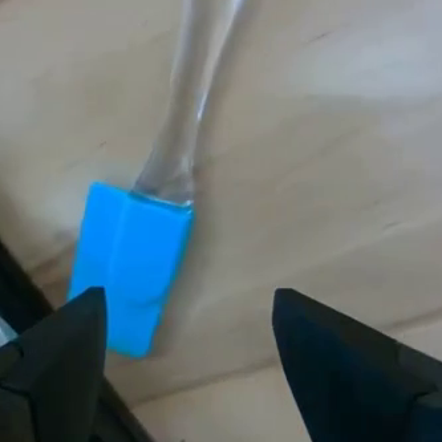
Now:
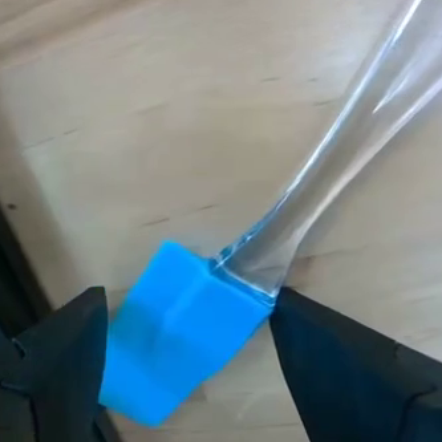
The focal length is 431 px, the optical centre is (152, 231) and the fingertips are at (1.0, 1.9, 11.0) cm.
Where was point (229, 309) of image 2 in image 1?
[157, 225]
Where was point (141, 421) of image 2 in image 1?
[121, 350]
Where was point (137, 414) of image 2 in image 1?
[116, 344]
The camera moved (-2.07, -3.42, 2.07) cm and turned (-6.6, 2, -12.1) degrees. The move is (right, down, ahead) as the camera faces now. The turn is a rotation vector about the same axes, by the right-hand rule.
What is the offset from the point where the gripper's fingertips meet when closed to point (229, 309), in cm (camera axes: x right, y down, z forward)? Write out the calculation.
Match in image 1: (157, 225)
Lens distortion: small
With the camera's turn undone = (157, 225) rotated by (6.6, -2, 12.1) degrees = (148, 175)
Disparity in y = 175 - 309 = -134 px
Pixels from centre = 175 - 231 = -56 px
Depth = (focal length * move down - pixels from centre * move ahead) / disparity = (431 * (-3.42) - (-56) * 2.07) / (-134) = (-1474.02 - (-115.92)) / (-134) = -1358.1 / (-134) = 10.1 cm
Right of the camera = (x - centre x) * depth / focal length = (229 - 152) * 10.1 / 431 = 1.8 cm
Down from the camera = (y - centre y) * depth / focal length = (309 - 231) * 10.1 / 431 = 1.8 cm
Offset = (right, down, depth) - fingertips = (1.8, 1.8, 10.1) - (1.0, 1.9, 11.0) = (0.8, -0.1, -0.9) cm
Would the fingertips close on that exact spot? yes
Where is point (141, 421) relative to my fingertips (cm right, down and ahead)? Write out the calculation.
Match in image 1: (121, 350)
Lens distortion: small
With the camera's turn undone = (121, 350) rotated by (6.6, -2, 12.1) degrees = (88, 288)
Disparity in y = 288 - 421 = -133 px
Pixels from centre = 288 - 231 = 57 px
Depth = (focal length * move down - pixels from centre * move ahead) / disparity = (431 * (-3.42) - 57 * 2.07) / (-133) = (-1474.02 - 117.99) / (-133) = -1592.01 / (-133) = 12.0 cm
Right of the camera = (x - centre x) * depth / focal length = (141 - 152) * 12.0 / 431 = -0.3 cm
Down from the camera = (y - centre y) * depth / focal length = (421 - 231) * 12.0 / 431 = 5.3 cm
Offset = (right, down, depth) - fingertips = (-0.3, 5.3, 12.0) - (1.0, 1.9, 11.0) = (-1.3, 3.4, 1.0) cm
Would the fingertips close on that exact spot? no
